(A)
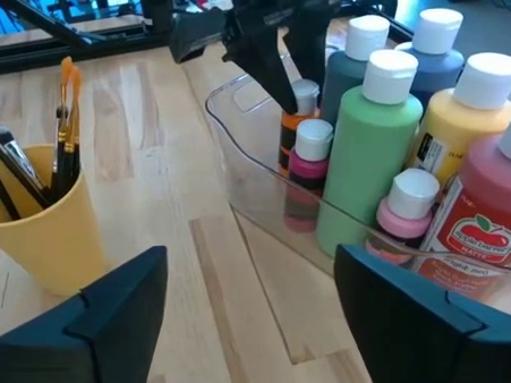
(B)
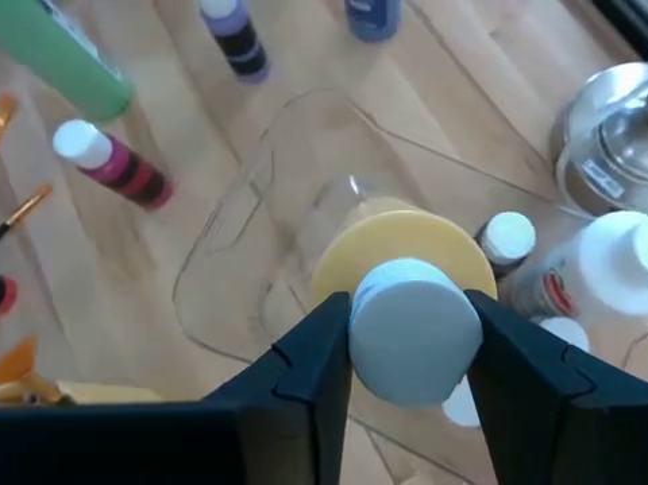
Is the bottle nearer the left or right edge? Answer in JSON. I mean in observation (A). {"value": "right"}
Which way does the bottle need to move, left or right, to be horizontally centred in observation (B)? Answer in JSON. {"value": "right"}
